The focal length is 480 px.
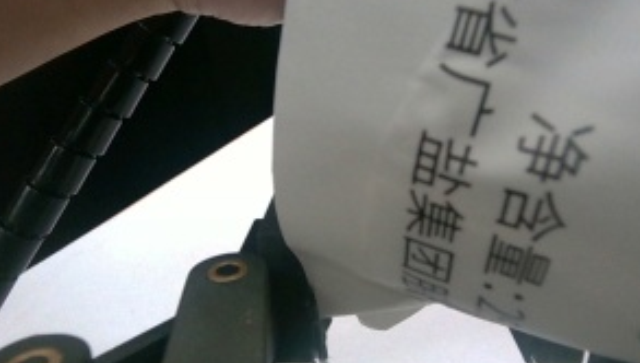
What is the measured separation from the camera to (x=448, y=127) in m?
0.054

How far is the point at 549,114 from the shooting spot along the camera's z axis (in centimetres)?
4.9

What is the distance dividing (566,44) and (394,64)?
0.064ft

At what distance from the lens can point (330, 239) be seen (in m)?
0.072

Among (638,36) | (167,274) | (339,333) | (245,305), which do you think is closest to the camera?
(638,36)

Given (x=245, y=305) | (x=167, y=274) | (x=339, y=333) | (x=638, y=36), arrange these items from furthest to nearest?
(x=167, y=274) > (x=339, y=333) > (x=245, y=305) > (x=638, y=36)

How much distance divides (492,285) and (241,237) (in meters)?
0.321

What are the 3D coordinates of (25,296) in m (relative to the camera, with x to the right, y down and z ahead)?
(-0.210, 0.082, 0.365)

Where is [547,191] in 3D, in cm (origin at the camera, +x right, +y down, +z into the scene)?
(2.5, 0.1, 5.1)

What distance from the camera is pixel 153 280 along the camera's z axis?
34.7 cm

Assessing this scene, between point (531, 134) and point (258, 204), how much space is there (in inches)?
14.39

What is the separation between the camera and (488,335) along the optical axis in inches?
9.42

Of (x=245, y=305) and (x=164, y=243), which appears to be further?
(x=164, y=243)

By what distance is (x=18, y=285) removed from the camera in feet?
1.249

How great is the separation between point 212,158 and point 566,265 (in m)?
0.485

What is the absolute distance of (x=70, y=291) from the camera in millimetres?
358

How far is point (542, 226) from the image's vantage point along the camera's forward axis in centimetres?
5.2

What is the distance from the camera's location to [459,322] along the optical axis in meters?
0.251

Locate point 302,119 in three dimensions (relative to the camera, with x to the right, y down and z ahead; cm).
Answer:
(-0.2, -0.8, 6.3)

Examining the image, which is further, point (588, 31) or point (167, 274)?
point (167, 274)

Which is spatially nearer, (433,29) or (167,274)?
(433,29)

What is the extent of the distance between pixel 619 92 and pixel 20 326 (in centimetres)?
38.1
